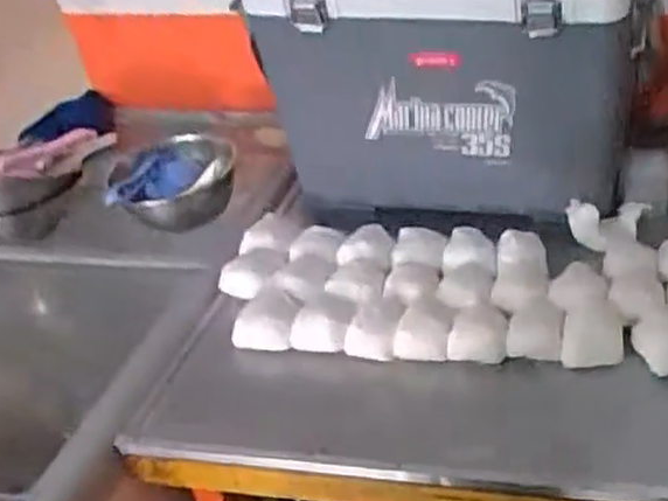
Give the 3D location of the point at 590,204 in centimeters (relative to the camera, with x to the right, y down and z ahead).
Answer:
(35.2, -6.4, 107.2)

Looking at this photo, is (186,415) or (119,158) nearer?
(186,415)

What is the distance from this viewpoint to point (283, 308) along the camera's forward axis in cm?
106.0

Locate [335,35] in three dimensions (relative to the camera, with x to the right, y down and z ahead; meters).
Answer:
(0.008, -0.273, 1.067)

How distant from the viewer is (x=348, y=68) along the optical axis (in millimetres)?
1086

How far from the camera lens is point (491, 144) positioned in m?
1.089

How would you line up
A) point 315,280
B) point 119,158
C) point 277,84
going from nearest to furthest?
point 315,280, point 277,84, point 119,158

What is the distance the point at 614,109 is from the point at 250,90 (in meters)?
0.704

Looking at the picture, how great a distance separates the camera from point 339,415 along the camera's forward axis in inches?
37.45

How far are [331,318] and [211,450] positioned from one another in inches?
8.35

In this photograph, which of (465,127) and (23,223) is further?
(23,223)

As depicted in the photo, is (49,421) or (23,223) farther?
(49,421)

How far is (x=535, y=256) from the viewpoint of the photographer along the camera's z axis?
1.038 meters

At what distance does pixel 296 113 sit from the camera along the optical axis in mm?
1202

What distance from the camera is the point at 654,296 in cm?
94.0

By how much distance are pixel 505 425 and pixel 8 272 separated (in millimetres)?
860

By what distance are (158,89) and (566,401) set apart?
1053mm

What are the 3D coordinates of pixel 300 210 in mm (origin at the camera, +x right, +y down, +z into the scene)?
(-45, -61, 1311)

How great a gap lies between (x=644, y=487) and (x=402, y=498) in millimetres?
257

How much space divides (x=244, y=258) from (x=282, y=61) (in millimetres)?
275

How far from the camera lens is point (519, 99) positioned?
1026 mm

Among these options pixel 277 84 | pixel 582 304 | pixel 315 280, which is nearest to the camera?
pixel 582 304

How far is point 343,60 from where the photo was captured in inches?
42.56
